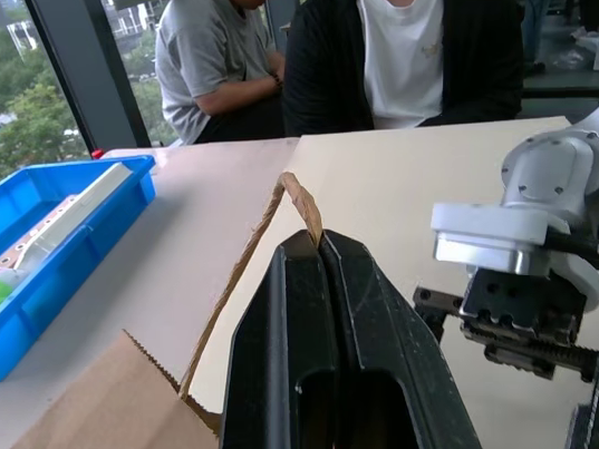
How much greater is the camera distance to the point at (261, 29) than to the point at (156, 257)? Tell me briefly.

By about 89.9cm.

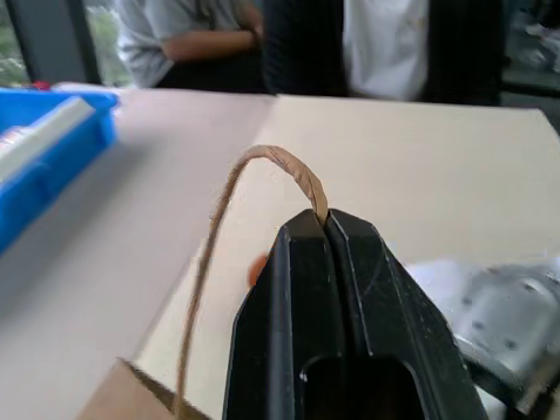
How much greater is the camera distance to the point at (5, 323) than to the point at (518, 380)? Tell me briefly.

By about 14.4cm.

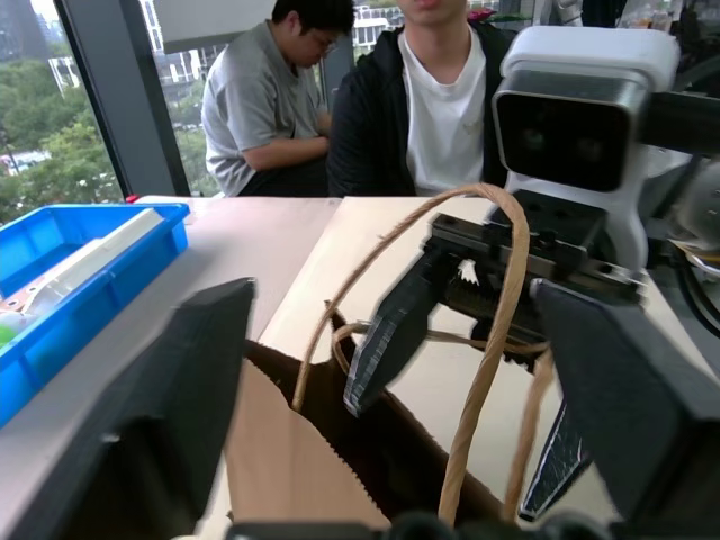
How much greater is the camera distance to the point at (133, 18) than to the point at (627, 79)? Tell me briefly.

By about 90.3cm.

